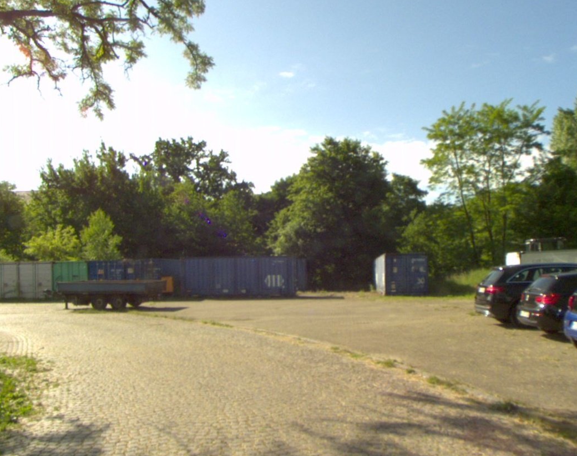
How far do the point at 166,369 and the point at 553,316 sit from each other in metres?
7.60

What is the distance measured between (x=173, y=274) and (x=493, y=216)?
88.9 feet

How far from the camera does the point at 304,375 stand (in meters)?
8.27

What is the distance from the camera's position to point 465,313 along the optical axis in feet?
62.8

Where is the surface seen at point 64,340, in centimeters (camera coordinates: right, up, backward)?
(-593, -299, -1291)

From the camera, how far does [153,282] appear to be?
26.1 metres

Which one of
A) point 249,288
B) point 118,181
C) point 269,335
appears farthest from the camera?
point 118,181

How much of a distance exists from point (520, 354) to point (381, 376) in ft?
11.3

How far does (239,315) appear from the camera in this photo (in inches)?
806

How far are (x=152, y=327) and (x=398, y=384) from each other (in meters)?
10.5

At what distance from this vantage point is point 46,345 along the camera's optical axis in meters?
12.2

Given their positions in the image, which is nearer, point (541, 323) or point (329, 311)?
point (541, 323)

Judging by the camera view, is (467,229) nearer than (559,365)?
No

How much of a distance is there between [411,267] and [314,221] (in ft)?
58.1

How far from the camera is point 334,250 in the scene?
4474cm

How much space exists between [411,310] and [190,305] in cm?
1183

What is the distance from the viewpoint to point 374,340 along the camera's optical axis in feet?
40.7

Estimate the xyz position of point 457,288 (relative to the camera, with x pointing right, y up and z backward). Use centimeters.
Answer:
(990, -363, -2990)

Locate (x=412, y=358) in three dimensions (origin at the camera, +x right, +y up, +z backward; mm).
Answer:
(2402, -2572, -9732)

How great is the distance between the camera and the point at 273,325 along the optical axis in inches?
669

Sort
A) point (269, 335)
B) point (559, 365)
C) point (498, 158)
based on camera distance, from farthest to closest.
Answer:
point (498, 158)
point (269, 335)
point (559, 365)

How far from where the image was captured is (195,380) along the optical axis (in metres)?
7.91

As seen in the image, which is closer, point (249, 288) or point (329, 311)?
point (329, 311)
